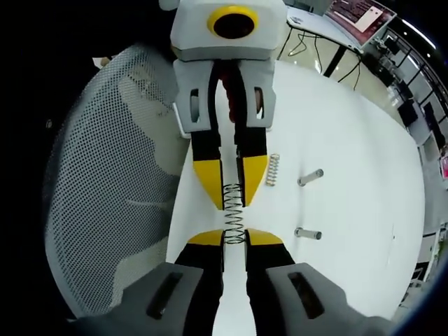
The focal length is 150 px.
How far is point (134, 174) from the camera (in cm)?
17.9
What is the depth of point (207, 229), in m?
0.204
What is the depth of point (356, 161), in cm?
25.0
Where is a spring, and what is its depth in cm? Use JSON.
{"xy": [274, 160], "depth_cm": 23.9}
